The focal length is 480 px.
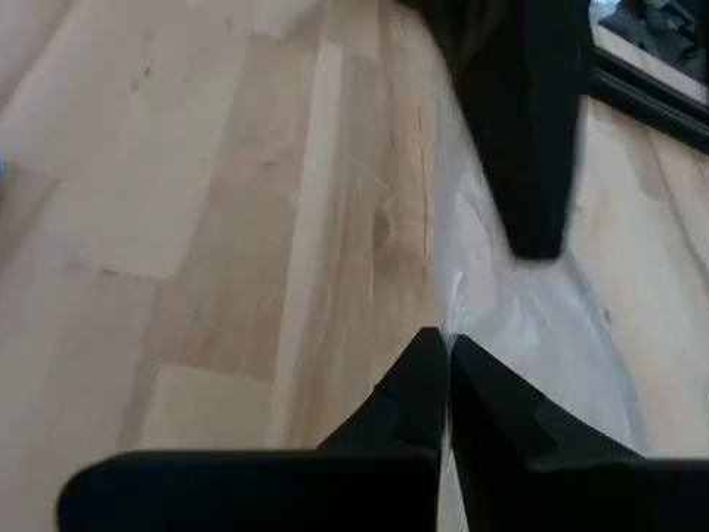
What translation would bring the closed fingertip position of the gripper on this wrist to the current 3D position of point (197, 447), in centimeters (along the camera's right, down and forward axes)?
(-7.9, 4.7, 7.4)

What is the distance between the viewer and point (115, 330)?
19.2cm

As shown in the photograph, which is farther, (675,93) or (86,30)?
(675,93)

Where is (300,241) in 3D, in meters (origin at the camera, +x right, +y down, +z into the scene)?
(-0.026, -0.012, 0.246)

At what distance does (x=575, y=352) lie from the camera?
0.277 meters

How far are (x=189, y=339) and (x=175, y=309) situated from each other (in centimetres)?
1.4

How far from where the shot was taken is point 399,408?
0.069 m

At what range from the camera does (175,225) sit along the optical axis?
0.737ft

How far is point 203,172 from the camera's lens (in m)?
0.245

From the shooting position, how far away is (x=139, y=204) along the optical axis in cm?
22.3

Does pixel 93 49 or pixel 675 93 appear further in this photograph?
pixel 675 93

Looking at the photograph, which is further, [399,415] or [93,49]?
[93,49]

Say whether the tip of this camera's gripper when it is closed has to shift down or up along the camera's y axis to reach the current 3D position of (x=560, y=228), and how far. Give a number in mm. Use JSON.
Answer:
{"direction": "up", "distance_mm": 25}

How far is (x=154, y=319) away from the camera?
200 millimetres

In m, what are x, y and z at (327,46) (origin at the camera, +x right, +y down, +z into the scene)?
(-0.018, -0.153, 0.338)

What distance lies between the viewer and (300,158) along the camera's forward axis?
27.4 cm

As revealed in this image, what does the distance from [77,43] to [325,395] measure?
21.7 cm

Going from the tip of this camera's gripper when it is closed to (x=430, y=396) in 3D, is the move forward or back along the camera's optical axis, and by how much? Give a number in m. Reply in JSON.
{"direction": "back", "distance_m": 0.035}

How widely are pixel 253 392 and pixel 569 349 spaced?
187mm

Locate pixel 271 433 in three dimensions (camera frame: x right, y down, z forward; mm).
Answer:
(-32, 66, 193)

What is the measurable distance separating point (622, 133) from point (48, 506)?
0.516m

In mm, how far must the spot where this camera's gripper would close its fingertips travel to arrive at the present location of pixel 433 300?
153

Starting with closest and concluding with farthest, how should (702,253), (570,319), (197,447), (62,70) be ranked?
(197,447)
(62,70)
(570,319)
(702,253)

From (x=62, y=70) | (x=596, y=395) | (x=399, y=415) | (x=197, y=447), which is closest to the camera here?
(x=399, y=415)

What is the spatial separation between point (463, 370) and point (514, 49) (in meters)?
0.053

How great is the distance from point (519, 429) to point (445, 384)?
0.79 inches

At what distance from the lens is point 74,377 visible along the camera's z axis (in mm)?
179
